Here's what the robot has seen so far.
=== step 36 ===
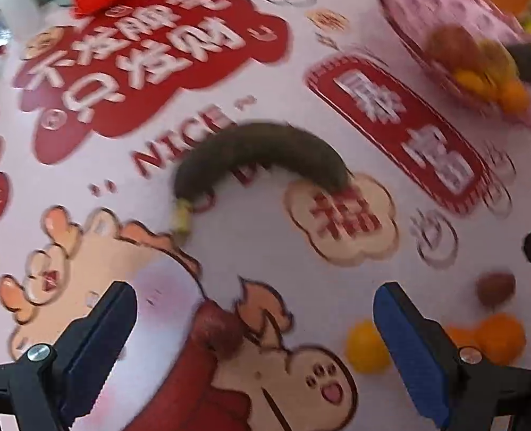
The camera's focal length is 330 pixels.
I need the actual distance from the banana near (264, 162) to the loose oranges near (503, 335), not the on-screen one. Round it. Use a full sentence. In the real scene, the banana near (264, 162) and the loose oranges near (503, 335) are separated by 22 cm, point to point.
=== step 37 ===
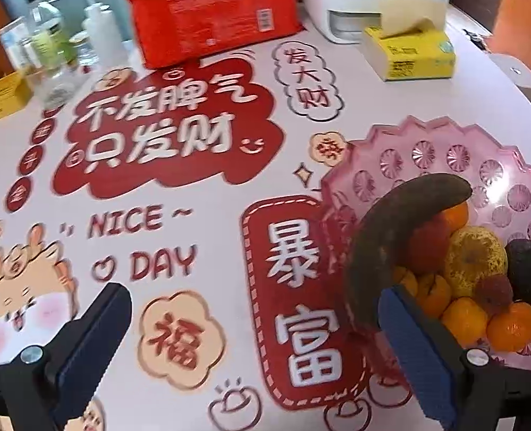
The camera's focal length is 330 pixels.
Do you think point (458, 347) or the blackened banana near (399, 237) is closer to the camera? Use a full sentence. For point (458, 347) versus the blackened banana near (399, 237), closer to the camera is point (458, 347).
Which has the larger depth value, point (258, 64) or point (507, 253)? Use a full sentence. Of point (258, 64) and point (507, 253), the one with the larger depth is point (258, 64).
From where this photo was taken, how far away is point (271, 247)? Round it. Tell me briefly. The range from the camera to point (271, 247) is 32 cm.
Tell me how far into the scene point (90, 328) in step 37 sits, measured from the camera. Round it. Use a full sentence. Along the camera's viewing axis, point (90, 328) in step 37 is 8 cm out.
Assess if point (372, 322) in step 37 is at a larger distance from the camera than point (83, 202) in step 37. No
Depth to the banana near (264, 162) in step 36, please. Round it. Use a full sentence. The banana near (264, 162) in step 36 sits 26 cm from the camera.
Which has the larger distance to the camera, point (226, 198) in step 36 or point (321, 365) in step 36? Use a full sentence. From the camera's viewpoint, the farther of point (226, 198) in step 36 and point (321, 365) in step 36 is point (226, 198) in step 36.
